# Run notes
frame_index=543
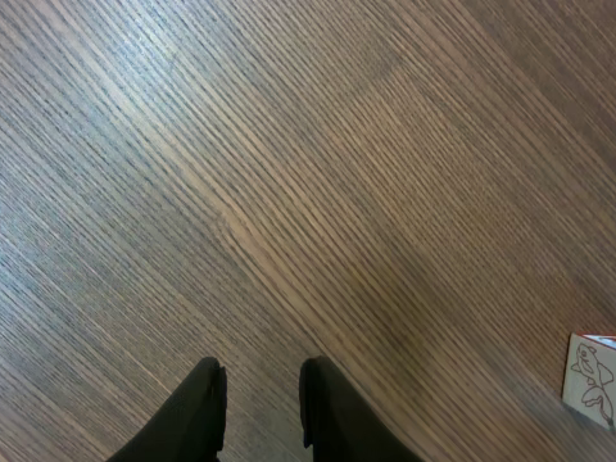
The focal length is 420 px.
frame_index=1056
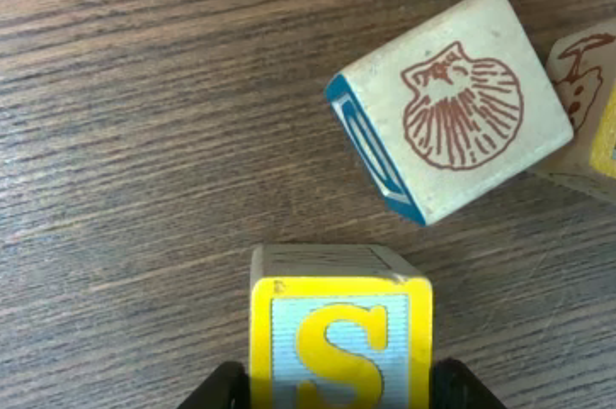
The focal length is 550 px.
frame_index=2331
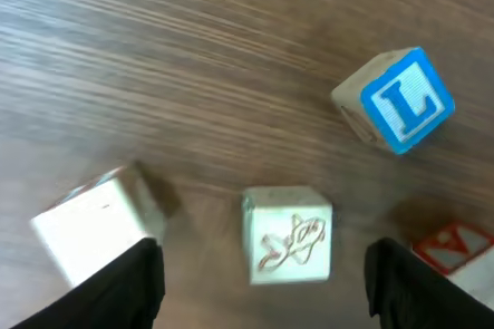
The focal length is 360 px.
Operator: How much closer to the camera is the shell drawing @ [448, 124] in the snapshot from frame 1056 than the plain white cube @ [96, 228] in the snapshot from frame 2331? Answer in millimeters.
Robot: 32 mm
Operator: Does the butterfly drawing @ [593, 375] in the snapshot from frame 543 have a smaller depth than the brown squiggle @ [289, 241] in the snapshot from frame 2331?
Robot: no
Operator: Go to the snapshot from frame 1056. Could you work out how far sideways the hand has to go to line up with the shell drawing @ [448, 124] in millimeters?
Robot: right: 18 mm
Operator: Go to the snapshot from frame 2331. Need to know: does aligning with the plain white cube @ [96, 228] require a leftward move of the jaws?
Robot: yes
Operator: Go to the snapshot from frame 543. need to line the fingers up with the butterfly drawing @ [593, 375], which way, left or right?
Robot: right
